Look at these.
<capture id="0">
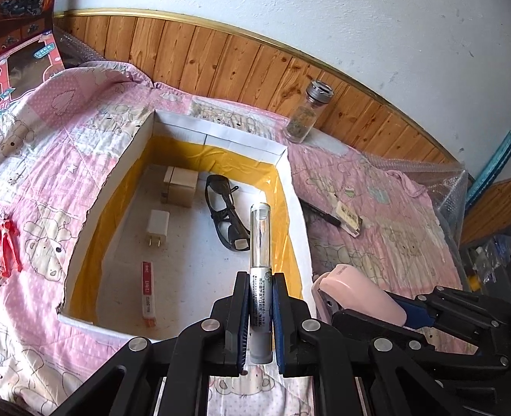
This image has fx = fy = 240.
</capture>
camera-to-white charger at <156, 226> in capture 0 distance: 31.1cm.
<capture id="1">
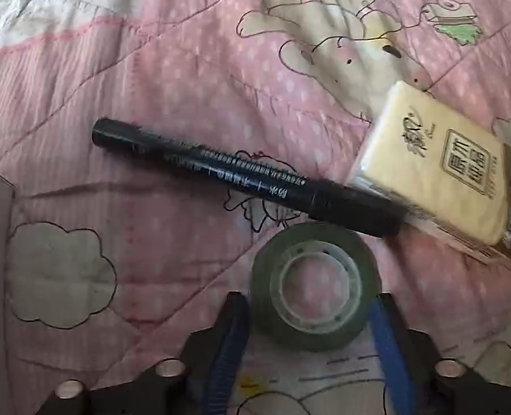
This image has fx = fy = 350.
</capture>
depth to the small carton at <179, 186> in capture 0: 34.1cm.
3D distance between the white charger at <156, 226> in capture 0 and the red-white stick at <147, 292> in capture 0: 10.4cm.
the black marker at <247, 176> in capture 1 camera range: 13.2cm.
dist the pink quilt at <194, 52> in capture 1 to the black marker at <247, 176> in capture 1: 8.3cm.
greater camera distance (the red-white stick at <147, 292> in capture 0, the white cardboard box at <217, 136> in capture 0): The white cardboard box.
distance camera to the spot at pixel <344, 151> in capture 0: 73.0cm.
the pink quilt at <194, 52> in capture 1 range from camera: 16.8cm.
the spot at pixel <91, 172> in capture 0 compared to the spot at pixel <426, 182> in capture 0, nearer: The spot at pixel <91, 172> in capture 0.
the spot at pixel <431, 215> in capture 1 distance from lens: 11.5cm.
